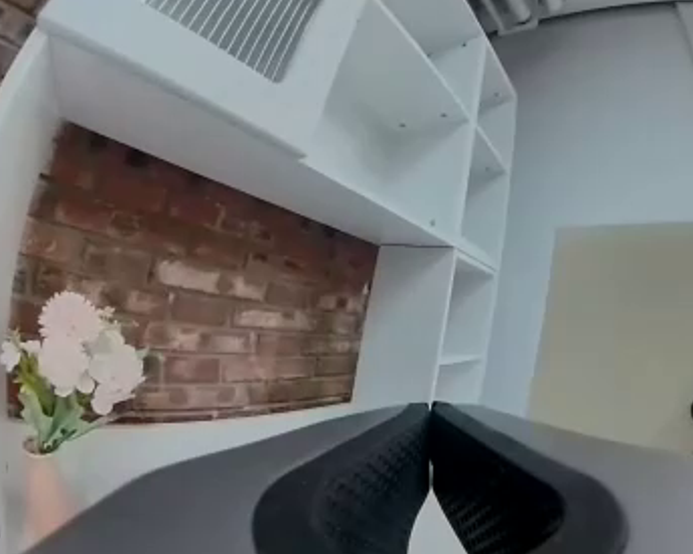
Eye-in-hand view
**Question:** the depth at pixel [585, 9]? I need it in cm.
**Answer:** Looks like 84.7 cm.

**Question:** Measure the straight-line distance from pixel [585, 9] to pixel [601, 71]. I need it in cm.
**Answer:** About 41.6 cm apart.

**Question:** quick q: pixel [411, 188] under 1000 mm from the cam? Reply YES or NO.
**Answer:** YES

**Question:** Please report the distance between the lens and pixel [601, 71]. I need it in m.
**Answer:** I'd say 0.845 m.

